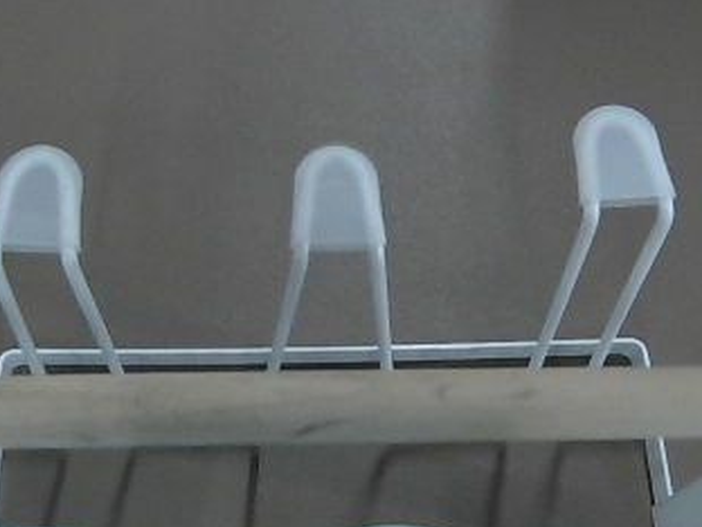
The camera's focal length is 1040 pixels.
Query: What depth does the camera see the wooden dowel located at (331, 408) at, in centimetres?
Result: About 19.0 centimetres.
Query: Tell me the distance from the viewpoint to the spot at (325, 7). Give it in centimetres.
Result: About 43.5 centimetres.
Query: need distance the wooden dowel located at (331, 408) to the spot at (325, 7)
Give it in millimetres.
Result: About 279 millimetres.
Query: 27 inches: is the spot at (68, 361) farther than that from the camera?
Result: No.
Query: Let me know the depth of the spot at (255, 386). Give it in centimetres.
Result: About 19.2 centimetres.
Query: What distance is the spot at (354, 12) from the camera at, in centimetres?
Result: About 43.5 centimetres.
